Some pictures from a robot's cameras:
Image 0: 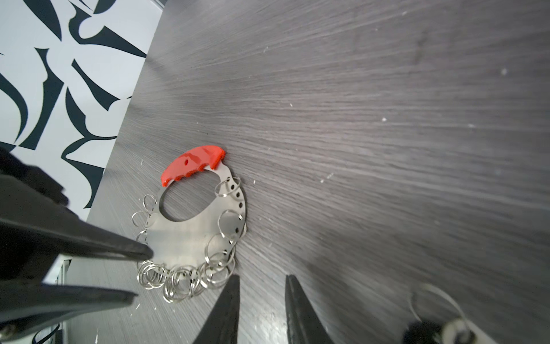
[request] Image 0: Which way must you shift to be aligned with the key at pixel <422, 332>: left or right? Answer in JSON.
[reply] {"result": "right"}
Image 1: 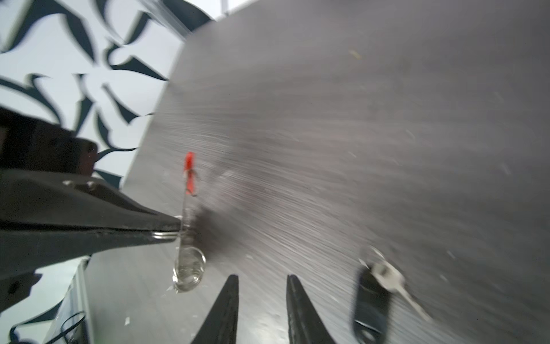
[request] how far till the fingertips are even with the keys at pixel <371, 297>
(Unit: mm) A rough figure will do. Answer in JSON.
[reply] {"result_mm": 21}
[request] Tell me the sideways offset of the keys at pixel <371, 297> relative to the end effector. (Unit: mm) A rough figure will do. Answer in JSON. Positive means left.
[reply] {"left_mm": -78}
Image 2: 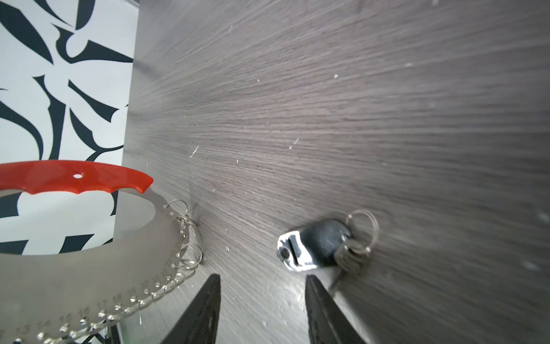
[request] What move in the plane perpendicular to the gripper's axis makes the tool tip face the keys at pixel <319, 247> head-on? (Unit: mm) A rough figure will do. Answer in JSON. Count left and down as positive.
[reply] {"left_mm": -32, "down_mm": -7}
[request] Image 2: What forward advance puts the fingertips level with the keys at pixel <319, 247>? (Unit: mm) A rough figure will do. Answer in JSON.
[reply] {"result_mm": 14}
